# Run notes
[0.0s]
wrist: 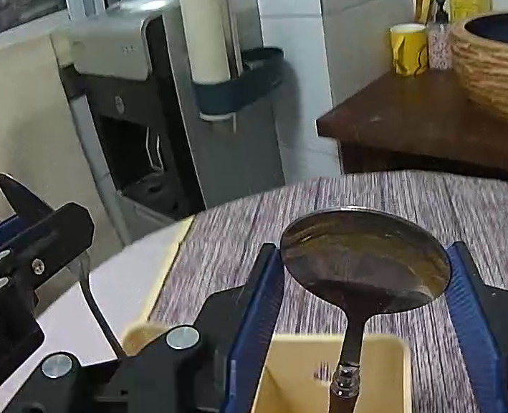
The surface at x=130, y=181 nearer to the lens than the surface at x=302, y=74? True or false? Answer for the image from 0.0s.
False

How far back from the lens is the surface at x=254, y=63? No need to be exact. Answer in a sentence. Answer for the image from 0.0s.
The range from the camera to the surface at x=254, y=63 is 78 cm.

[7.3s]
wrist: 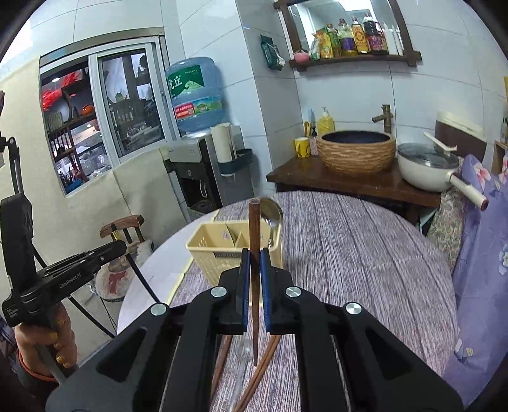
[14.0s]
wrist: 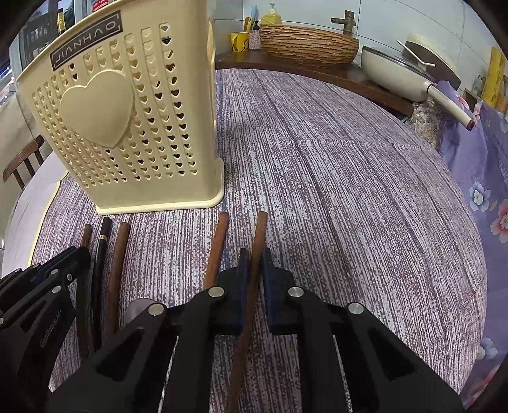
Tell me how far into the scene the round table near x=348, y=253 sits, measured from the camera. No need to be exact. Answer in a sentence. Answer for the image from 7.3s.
Along the camera's viewing axis, the round table near x=348, y=253 is 40 cm out.

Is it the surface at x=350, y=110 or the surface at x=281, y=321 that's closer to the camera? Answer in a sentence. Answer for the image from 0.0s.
Between the surface at x=350, y=110 and the surface at x=281, y=321, the one closer to the camera is the surface at x=281, y=321.

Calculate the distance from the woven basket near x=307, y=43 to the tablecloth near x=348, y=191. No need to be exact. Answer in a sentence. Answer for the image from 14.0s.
The estimated distance from the tablecloth near x=348, y=191 to the woven basket near x=307, y=43 is 56 cm.

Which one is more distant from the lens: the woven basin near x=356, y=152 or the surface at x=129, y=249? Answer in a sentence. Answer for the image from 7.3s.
When the woven basin near x=356, y=152 and the surface at x=129, y=249 are compared by camera distance, the farther is the surface at x=129, y=249.

